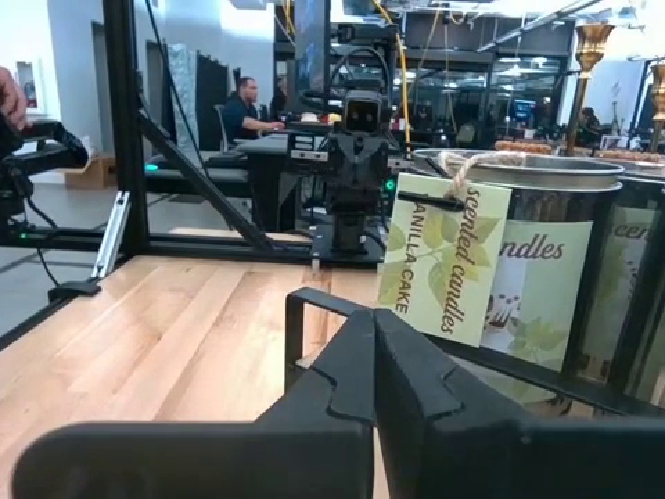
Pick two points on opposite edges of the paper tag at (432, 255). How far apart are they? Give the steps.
Physical span ~ 3.4 cm
Endpoints: (389, 247), (495, 268)
Span in pixels = sqrt((495 - 389)**2 + (268 - 247)**2) = 108 px
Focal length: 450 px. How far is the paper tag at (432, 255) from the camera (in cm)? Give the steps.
Depth = focal length * physical span / span in pixels = 450 * 3.4 / 108 = 14.2 cm
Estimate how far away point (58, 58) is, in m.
4.673
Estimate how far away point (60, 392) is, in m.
0.400
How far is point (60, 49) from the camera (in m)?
4.678
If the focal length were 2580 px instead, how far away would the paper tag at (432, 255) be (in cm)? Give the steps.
Depth = focal length * physical span / span in pixels = 2580 * 3.4 / 108 = 81.2 cm
